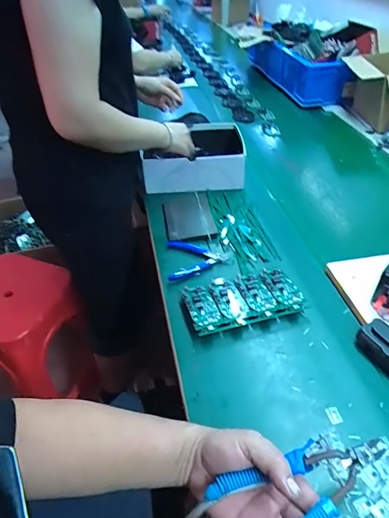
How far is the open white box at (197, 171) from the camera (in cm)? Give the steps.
Edge pixels: (141, 161), (246, 155)
Real span: about 26.9 cm
Span in the image = sqrt((246 - 141)^2 + (161 - 155)^2) = 105 px
Focal length: about 380 px
Distance = focal length * real span / span in the image = 380 * 26.9 / 105 = 97.4 cm
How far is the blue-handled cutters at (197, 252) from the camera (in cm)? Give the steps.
Edge pixels: (168, 280), (229, 254)
Real span: about 12.8 cm
Span in the image = sqrt((229 - 168)^2 + (280 - 254)^2) = 66 px
Distance = focal length * real span / span in the image = 380 * 12.8 / 66 = 73.7 cm
